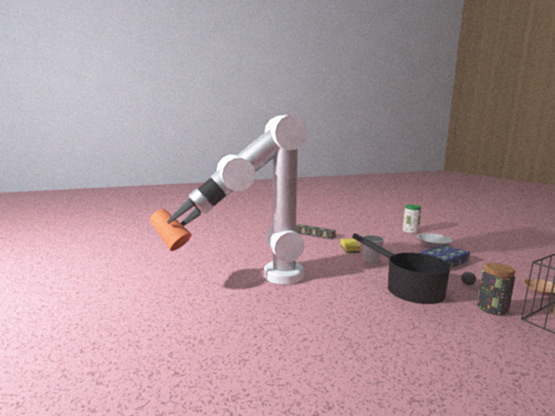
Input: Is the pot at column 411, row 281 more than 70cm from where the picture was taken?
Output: Yes
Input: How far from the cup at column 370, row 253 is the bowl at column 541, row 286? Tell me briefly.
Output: About 51.9cm, straight-line.
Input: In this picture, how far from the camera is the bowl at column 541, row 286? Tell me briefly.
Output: Approximately 107.3cm.
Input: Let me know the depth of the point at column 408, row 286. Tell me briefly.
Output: Roughly 97.0cm.
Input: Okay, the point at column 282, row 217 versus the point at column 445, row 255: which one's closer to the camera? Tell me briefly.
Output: The point at column 282, row 217 is closest.
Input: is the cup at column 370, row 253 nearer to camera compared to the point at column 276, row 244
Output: No
